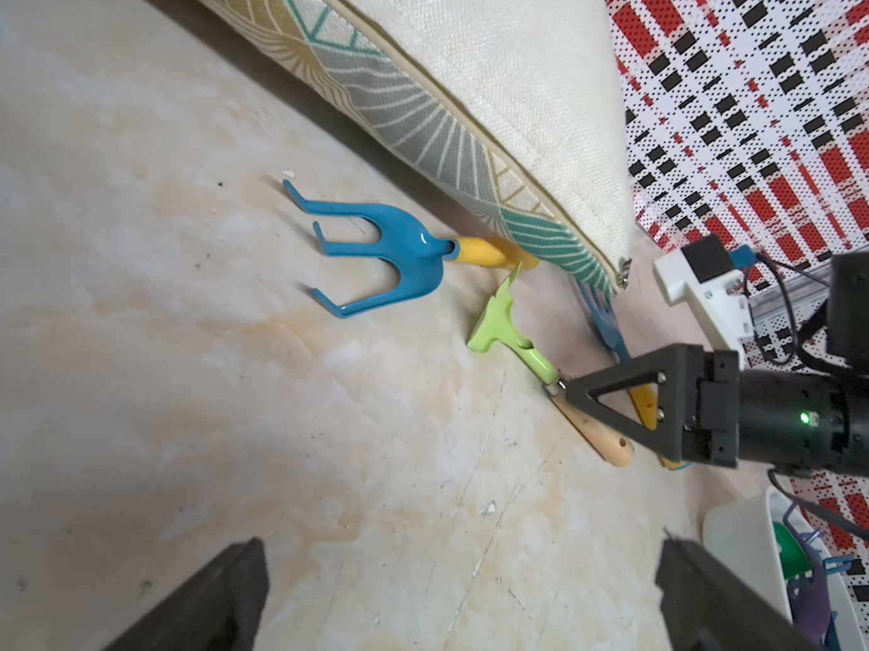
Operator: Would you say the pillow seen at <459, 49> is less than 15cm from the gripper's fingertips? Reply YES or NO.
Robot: NO
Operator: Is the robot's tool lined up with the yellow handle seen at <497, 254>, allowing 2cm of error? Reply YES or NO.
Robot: NO
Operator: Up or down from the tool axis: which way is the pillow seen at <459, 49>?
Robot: up
